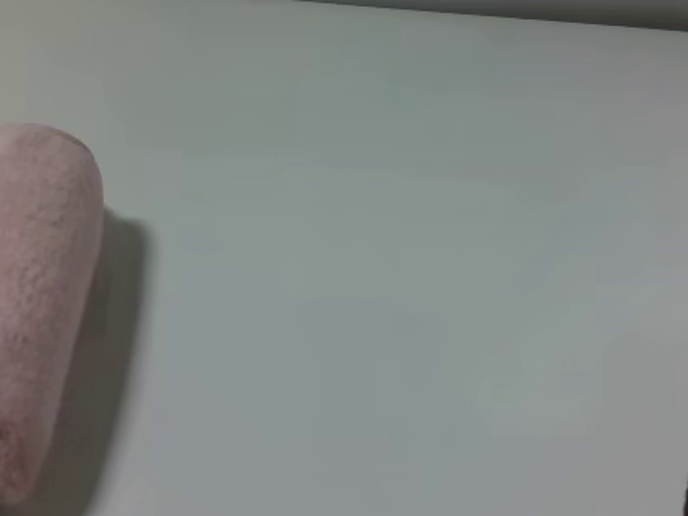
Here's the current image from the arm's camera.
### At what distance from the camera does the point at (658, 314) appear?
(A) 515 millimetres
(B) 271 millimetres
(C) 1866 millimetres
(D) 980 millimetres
A

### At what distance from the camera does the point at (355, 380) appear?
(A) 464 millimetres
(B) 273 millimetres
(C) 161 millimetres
A

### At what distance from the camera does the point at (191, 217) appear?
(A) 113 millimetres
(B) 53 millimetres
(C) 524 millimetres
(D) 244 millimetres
C

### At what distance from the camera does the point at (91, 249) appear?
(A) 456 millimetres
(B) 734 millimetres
A

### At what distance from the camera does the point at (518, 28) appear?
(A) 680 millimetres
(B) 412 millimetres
A

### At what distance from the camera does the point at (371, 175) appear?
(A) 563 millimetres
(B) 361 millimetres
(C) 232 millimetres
A

